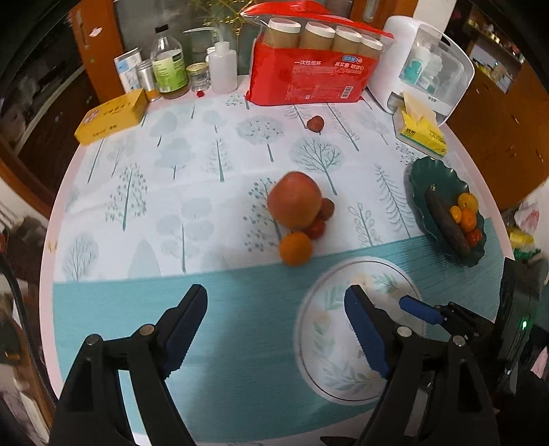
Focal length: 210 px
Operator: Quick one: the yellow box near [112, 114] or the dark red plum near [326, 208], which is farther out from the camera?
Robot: It's the yellow box.
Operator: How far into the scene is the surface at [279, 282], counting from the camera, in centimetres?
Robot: 25.0 cm from the camera.
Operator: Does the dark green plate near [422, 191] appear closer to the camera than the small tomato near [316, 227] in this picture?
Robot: No.
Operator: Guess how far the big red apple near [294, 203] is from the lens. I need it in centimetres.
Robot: I'd estimate 23.1 cm.
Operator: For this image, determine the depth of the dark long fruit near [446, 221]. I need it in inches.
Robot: I'd say 10.8 in.
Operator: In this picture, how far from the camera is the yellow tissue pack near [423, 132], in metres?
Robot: I'd estimate 0.342 m.
